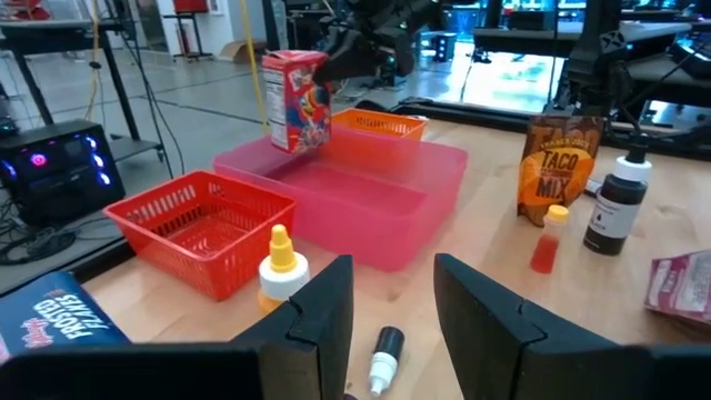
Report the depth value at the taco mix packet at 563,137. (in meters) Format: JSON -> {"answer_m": 0.372}
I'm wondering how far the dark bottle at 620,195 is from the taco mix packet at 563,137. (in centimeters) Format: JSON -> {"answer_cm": 8.0}
